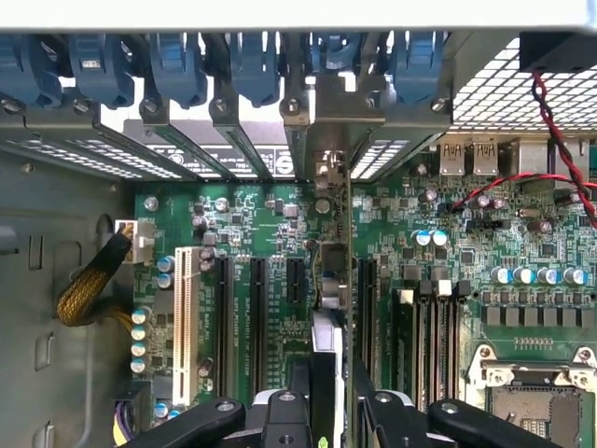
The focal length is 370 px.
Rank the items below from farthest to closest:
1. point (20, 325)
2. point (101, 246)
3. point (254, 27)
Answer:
point (101, 246) → point (20, 325) → point (254, 27)

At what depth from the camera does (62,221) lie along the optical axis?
0.165 metres

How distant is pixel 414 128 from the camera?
106mm

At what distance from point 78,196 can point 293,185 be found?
0.362 feet

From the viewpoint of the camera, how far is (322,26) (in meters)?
0.063

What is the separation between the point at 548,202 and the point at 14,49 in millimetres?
247

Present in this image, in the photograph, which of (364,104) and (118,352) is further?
(118,352)

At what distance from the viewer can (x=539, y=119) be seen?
6.15 inches

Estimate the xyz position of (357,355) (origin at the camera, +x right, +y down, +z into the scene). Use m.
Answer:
(0.034, 0.072, 0.207)

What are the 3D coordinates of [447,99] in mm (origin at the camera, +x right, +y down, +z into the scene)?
(42, -36, 103)

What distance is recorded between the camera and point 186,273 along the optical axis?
0.200m

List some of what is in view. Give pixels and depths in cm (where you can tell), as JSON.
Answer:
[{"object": "motherboard", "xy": [252, 219], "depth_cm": 21.4}, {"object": "gpu", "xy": [334, 272]}]

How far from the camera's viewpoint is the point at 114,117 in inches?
4.39

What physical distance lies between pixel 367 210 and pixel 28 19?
17.5cm

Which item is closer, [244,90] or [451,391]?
[244,90]

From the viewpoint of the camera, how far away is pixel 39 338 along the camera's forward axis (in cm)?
15.2

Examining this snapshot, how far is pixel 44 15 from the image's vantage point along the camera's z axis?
2.48 inches

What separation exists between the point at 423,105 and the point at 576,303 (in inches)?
7.03
